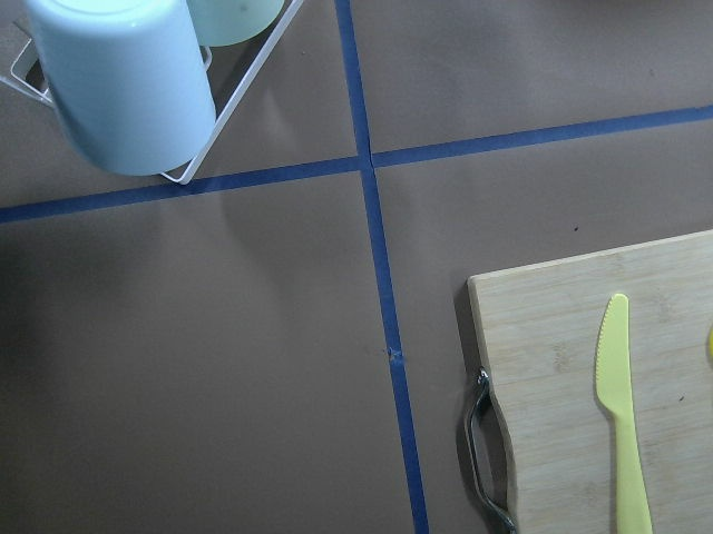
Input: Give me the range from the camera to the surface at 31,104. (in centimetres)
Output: 34.8
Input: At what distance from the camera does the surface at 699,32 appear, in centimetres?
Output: 36.0
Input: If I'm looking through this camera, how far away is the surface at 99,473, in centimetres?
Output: 34.8
